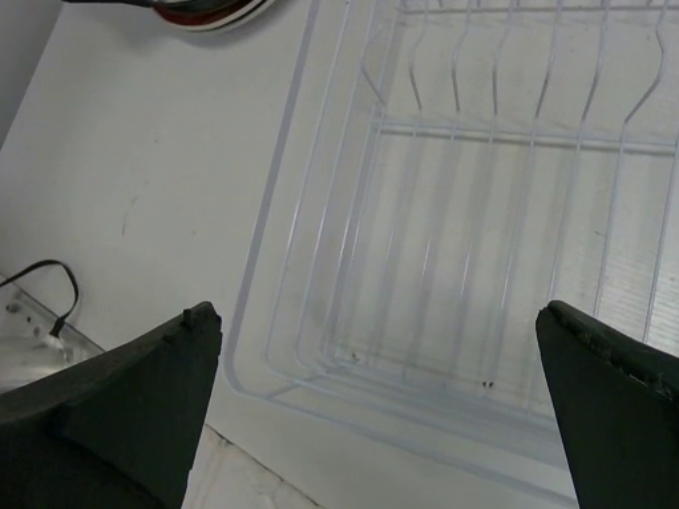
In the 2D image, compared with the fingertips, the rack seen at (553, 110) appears higher.
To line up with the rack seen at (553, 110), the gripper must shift right.
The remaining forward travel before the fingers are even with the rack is 241 millimetres.
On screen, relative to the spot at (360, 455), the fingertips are higher.
